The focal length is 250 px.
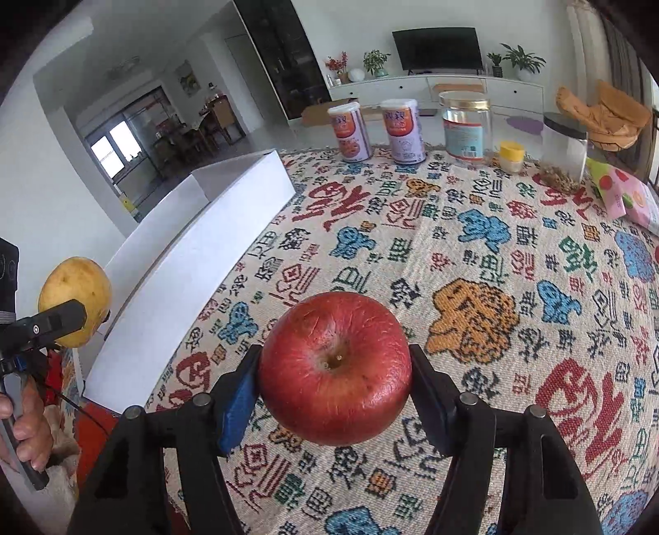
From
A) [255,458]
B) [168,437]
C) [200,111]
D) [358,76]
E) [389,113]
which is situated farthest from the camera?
[200,111]

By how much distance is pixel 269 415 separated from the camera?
0.685 feet

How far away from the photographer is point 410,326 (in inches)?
8.81

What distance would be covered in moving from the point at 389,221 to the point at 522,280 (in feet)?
0.606

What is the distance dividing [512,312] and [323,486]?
226 millimetres

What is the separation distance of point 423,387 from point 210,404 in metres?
0.074

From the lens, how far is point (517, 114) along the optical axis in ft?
4.889

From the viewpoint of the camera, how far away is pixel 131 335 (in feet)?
0.775

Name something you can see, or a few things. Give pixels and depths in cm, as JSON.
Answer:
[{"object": "red apple", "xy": [336, 375], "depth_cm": 8.6}]

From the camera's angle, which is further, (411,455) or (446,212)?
(446,212)

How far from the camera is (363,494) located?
143 mm

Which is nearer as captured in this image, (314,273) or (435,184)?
(314,273)

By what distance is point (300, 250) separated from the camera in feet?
1.121

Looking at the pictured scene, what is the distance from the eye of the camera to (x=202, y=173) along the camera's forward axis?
0.505 m

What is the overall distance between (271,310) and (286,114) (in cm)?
350.8

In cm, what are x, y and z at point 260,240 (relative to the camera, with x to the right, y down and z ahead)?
(-11.6, -6.9, 39.0)

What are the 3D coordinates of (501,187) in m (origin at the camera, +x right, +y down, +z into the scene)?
(0.254, -0.144, 0.300)

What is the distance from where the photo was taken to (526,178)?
29.6 cm
